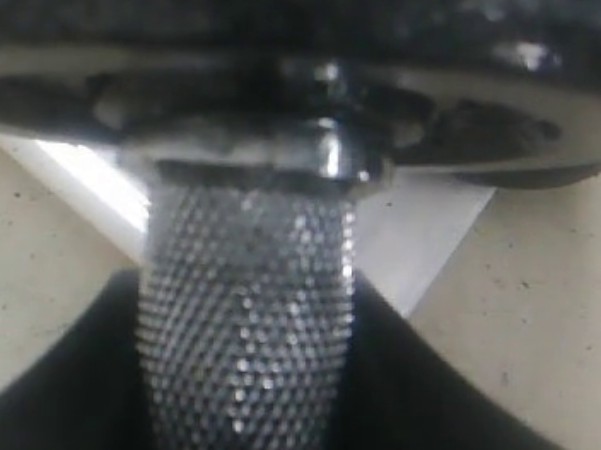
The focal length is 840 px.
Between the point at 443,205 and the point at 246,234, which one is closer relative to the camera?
the point at 246,234

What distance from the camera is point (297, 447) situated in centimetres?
8.8

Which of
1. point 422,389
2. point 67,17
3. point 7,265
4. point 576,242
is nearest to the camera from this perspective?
point 67,17

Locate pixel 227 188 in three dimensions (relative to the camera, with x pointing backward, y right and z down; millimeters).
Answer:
(-83, -7, -4)

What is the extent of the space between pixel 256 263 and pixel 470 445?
0.03 meters

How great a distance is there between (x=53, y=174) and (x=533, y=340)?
139mm

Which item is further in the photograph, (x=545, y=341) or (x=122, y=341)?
(x=545, y=341)

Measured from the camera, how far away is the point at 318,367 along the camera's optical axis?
8.9 cm

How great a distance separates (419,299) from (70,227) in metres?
0.10

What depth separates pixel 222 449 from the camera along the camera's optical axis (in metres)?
0.09

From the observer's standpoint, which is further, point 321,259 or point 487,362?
point 487,362

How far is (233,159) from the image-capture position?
0.266ft

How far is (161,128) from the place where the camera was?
0.08m

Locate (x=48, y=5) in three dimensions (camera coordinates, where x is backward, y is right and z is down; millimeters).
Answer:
(-58, -18, -16)

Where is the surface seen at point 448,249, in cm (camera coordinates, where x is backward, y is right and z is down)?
(-24.3, 4.1, 0.7)

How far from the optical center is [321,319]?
3.48 inches

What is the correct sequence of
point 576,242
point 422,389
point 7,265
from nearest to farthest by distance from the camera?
point 422,389 → point 7,265 → point 576,242

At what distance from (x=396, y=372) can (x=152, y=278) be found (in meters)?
0.03

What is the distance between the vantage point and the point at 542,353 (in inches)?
9.47

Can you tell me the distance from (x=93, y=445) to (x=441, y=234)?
0.18 m

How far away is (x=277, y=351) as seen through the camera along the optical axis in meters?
0.09

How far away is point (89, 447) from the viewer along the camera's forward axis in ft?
0.23
